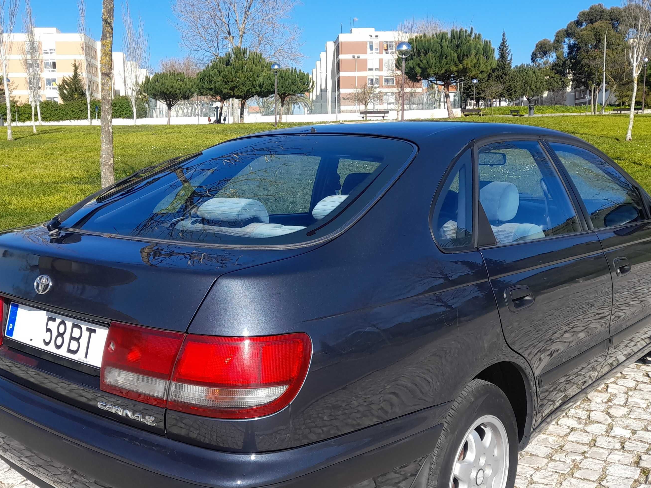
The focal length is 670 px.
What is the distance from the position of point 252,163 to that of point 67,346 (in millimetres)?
1173

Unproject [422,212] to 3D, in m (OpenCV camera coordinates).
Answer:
(0.33, -0.11, 2.31)

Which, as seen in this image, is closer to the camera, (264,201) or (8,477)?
(264,201)

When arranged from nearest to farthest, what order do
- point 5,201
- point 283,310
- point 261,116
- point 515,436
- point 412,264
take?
point 283,310 → point 412,264 → point 515,436 → point 5,201 → point 261,116

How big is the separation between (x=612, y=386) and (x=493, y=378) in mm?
2207

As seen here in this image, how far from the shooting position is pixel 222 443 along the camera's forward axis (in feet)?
5.76

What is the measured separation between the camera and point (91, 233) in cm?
242

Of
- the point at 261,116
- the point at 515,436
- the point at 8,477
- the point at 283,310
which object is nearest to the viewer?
the point at 283,310

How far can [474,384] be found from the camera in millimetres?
2334

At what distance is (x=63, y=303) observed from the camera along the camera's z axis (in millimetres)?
2066

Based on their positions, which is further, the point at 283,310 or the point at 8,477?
the point at 8,477

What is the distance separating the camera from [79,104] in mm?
63458

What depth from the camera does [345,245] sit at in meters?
2.02

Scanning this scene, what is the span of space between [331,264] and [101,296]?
68 centimetres

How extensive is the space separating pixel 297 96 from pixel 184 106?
22491 millimetres

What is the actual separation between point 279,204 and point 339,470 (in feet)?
3.92

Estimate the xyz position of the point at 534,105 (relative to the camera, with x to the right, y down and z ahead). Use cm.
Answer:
(2341, -1554, 7602)

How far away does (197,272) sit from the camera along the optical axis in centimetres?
184

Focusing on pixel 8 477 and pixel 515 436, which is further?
pixel 8 477

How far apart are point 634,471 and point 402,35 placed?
249ft

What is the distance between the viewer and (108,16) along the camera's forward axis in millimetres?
7432

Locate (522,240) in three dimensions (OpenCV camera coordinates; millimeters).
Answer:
(814, -13, 2785)

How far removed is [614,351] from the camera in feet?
11.5
